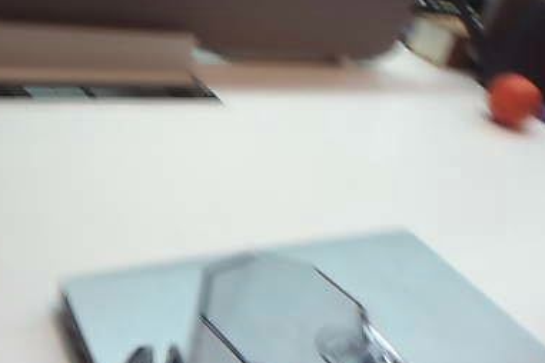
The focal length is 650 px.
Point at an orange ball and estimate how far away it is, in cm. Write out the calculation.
Pixel: (514, 97)
Opposite edges: (514, 73), (514, 130)
Apparent size = 130 - 73 = 57 px
Actual size ≈ 9.0 cm
Depth = focal length * actual size / apparent size = 650 * 9.0 / 57 = 102.6 cm
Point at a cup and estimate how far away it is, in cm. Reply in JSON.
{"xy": [275, 340], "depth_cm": 28.1}
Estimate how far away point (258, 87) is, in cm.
91.8
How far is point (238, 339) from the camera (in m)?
0.28
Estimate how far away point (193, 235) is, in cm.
54.6
